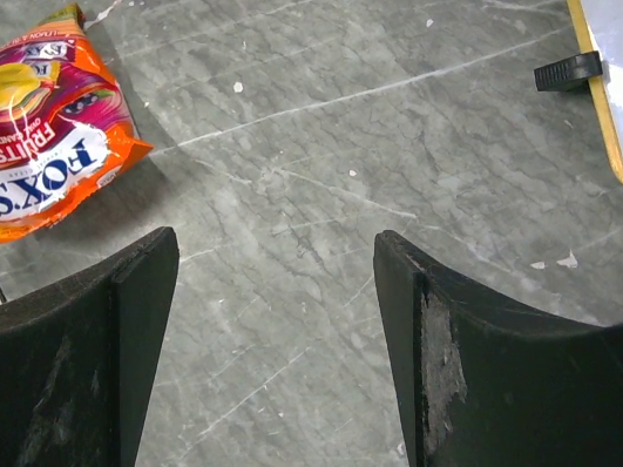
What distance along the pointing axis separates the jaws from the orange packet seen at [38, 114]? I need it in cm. Approximately 14.3 cm.
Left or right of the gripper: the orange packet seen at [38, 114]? left
